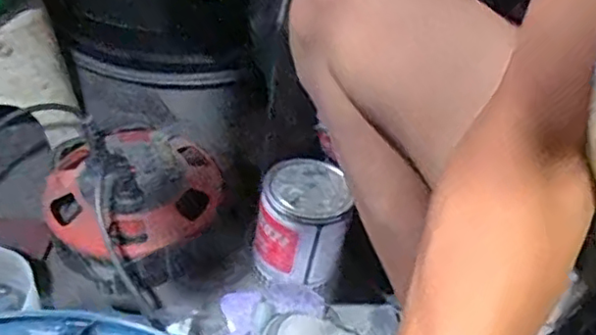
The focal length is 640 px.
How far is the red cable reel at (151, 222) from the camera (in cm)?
76.5
